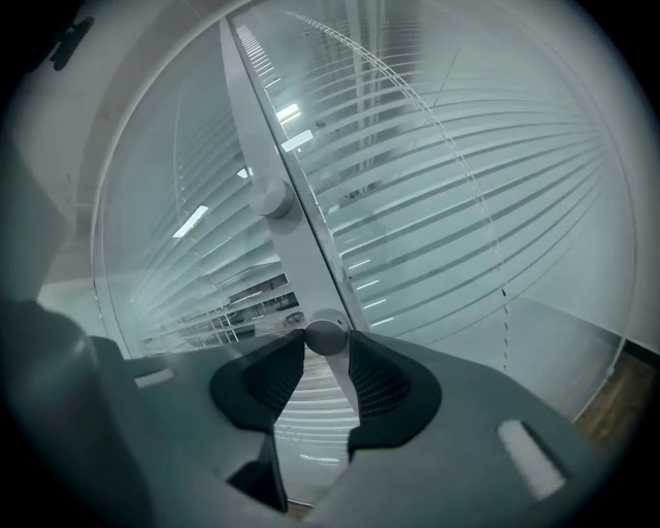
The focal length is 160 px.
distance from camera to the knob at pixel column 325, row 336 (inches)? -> 4.1 in
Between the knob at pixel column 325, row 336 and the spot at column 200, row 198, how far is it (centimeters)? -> 21.8 cm
